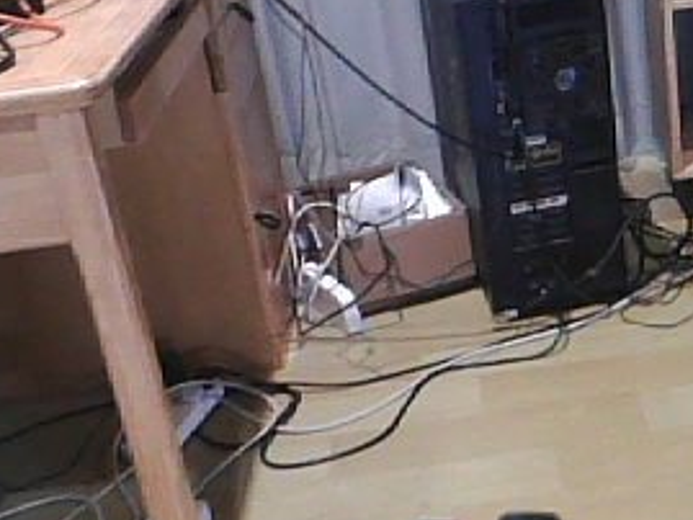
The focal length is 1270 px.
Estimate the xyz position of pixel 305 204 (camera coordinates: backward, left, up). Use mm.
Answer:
(-2520, 78, 107)

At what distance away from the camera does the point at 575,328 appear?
2.214 m

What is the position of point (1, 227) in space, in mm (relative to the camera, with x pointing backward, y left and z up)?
(-1353, 348, 32)

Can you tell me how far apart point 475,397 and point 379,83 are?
0.973 m

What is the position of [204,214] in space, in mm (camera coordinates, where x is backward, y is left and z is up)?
(-2156, 232, 74)

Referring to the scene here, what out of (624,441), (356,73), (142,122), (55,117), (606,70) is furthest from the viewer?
(356,73)

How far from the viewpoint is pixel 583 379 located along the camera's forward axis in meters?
2.043

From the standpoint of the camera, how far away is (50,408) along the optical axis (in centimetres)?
227.1

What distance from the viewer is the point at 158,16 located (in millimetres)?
1550

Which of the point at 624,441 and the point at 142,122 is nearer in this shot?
the point at 142,122

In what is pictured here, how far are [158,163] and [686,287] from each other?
965 millimetres

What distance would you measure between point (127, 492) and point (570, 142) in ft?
3.020

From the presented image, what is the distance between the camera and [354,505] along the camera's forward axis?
5.981 ft

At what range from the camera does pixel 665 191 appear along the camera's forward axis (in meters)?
2.669

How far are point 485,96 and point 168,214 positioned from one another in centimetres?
56.1

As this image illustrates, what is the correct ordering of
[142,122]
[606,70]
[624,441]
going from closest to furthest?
[142,122], [624,441], [606,70]

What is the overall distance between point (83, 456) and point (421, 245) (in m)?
0.710

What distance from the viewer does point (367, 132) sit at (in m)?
2.835

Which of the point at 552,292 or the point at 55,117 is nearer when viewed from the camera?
the point at 55,117

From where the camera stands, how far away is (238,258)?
7.162 ft

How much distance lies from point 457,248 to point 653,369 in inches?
19.92

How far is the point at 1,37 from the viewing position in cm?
145.5

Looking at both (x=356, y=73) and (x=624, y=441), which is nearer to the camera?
(x=624, y=441)
